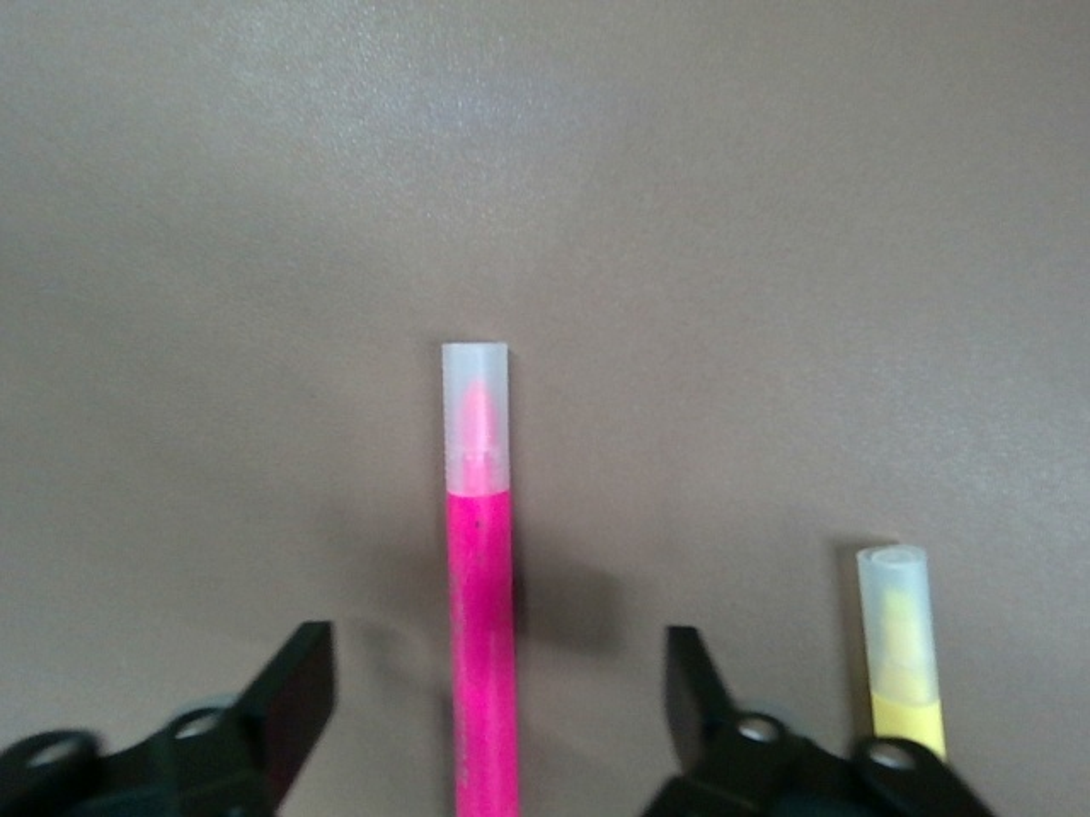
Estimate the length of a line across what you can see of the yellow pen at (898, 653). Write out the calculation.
Actual size ~ 1.6 cm
Opposite edges: (865, 657), (934, 650)
Size in the image = sqrt((934 - 865)**2 + (657 - 650)**2) = 69 px
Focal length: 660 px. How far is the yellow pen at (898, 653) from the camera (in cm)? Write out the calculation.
Depth = focal length * actual size / size in the image = 660 * 1.6 / 69 = 15.3 cm
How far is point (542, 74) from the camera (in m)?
0.154
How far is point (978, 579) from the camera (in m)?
0.162
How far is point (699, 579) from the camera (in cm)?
16.4
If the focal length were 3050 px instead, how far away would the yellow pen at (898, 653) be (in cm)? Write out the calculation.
Depth = focal length * actual size / size in the image = 3050 * 1.6 / 69 = 70.7 cm
